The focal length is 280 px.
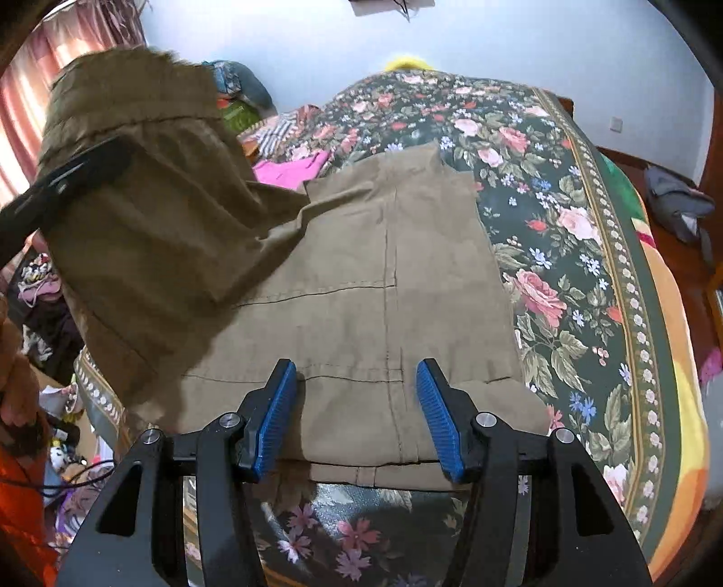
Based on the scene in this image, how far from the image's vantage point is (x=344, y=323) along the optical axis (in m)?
0.149

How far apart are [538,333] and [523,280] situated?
54 millimetres

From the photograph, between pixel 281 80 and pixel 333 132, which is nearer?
pixel 333 132

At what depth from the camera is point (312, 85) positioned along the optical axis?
4.293 feet

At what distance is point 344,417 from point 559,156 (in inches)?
16.44

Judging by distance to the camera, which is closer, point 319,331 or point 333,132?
point 319,331

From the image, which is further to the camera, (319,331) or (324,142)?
(324,142)

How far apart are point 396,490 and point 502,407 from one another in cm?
5.9

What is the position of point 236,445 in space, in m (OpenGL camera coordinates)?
(-0.034, -0.042, -0.067)

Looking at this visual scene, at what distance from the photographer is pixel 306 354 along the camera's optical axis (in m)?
0.139

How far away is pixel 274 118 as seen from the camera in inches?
39.51

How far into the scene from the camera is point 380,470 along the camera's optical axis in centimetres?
9.8

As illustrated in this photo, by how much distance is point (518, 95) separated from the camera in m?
0.378

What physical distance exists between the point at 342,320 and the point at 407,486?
3.57 inches

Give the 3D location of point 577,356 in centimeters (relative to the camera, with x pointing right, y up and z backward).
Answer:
(15.3, -3.9, -14.2)

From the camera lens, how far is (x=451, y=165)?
30.3 cm

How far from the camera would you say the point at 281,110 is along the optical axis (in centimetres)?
149.9

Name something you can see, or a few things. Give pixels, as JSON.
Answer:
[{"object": "pants", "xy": [361, 289]}]
